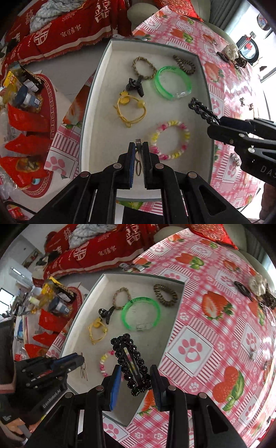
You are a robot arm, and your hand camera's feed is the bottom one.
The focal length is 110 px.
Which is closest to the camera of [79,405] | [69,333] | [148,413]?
[79,405]

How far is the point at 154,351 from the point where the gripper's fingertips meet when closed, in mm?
77

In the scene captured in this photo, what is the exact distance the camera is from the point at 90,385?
214mm

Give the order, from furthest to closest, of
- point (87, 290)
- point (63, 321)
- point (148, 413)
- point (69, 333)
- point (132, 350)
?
1. point (87, 290)
2. point (63, 321)
3. point (69, 333)
4. point (148, 413)
5. point (132, 350)

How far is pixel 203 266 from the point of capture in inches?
8.31

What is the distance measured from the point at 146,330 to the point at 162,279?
122 mm

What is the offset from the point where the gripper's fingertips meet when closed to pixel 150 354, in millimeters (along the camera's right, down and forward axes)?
(27, -11, 67)

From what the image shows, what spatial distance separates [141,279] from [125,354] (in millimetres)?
195

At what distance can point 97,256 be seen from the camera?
2.828 feet

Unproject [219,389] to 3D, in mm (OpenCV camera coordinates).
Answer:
(166, 94, 143)

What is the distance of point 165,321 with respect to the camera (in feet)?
0.663

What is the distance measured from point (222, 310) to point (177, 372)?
175 millimetres

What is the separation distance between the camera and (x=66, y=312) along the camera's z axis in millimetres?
556

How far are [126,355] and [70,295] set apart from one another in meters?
0.704

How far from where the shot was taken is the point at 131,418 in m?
0.152

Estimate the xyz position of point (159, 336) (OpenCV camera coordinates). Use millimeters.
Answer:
(47, -9, 199)

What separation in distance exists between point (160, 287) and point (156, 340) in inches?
4.89

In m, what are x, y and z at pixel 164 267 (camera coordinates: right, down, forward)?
(0.086, -0.217, 0.245)

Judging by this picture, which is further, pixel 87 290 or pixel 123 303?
pixel 87 290

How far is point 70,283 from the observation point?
4.226 feet

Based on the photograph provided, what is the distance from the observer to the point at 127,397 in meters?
0.187

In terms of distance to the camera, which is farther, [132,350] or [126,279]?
[126,279]

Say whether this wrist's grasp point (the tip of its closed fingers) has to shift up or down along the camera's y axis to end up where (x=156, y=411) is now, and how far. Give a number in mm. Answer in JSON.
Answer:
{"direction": "down", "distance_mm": 99}

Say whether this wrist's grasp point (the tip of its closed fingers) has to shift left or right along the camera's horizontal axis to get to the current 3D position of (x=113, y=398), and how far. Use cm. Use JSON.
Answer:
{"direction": "left", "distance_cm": 1.8}

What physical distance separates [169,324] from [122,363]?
126 millimetres

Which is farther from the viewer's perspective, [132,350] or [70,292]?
[70,292]

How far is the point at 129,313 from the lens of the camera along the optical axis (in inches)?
8.98
